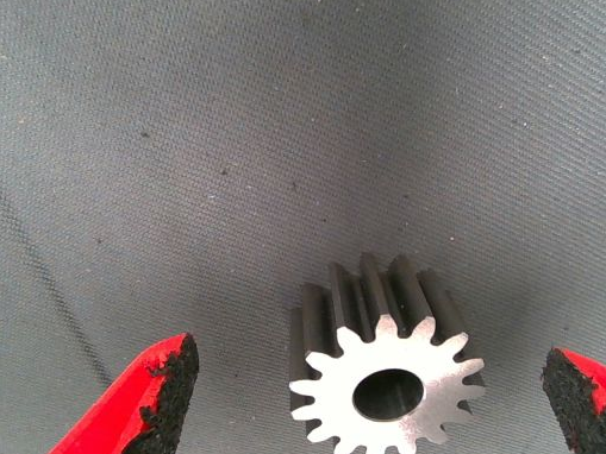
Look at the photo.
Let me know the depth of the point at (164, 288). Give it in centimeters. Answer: 11.0
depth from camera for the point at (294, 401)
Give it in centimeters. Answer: 9.8
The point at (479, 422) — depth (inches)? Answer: 5.3
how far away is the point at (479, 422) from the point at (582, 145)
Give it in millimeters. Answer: 86
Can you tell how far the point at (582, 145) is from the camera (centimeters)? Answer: 9.8
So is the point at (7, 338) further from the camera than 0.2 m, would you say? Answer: no
